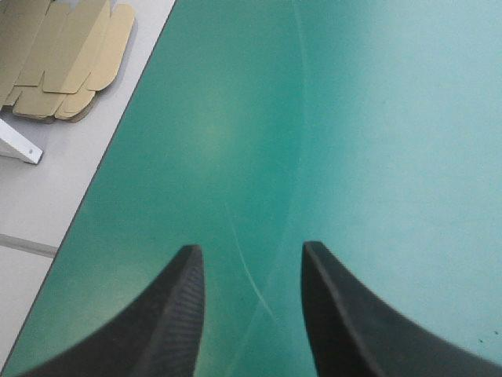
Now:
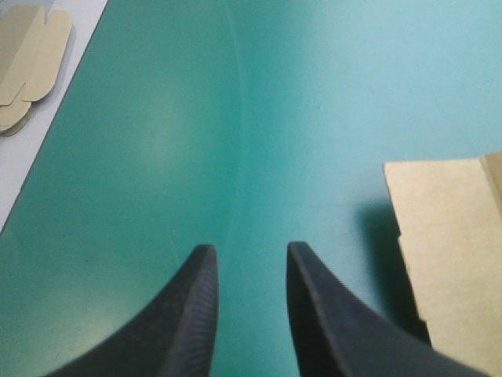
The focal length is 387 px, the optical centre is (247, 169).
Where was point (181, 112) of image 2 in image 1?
[244, 103]
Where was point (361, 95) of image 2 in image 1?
[429, 91]
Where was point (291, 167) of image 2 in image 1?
[353, 161]
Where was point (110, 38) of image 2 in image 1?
[179, 31]
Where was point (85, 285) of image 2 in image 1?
[149, 261]
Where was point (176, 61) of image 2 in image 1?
[240, 54]
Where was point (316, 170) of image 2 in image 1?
[379, 164]
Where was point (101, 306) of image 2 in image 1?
hidden
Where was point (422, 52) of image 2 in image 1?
[497, 48]
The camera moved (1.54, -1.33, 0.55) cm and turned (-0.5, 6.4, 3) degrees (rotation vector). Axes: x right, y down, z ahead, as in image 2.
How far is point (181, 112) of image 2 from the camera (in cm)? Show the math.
Same point in image 1: (244, 103)
Lens distortion: small
Corrected for the turn = (244, 103) rotated by (0.5, -6.4, -3) degrees = (197, 100)
Disparity in x = 197 - 181 = 16 px
Pixels from centre = 197 - 247 = -50 px
Depth = (focal length * move right - pixels from centre * move ahead) / disparity = (387 * 1.54 - (-50) * 0.55) / 16 = (595.98 - (-27.5)) / 16 = 623.48 / 16 = 39.0 cm
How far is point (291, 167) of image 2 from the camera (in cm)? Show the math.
Same point in image 1: (353, 161)
Lens distortion: small
Corrected for the turn = (353, 161) rotated by (0.5, -6.4, -3) degrees = (307, 154)
Disparity in x = 307 - 291 = 16 px
Pixels from centre = 307 - 247 = 60 px
Depth = (focal length * move right - pixels from centre * move ahead) / disparity = (387 * 1.54 - 60 * 0.55) / 16 = (595.98 - 33) / 16 = 562.98 / 16 = 35.2 cm
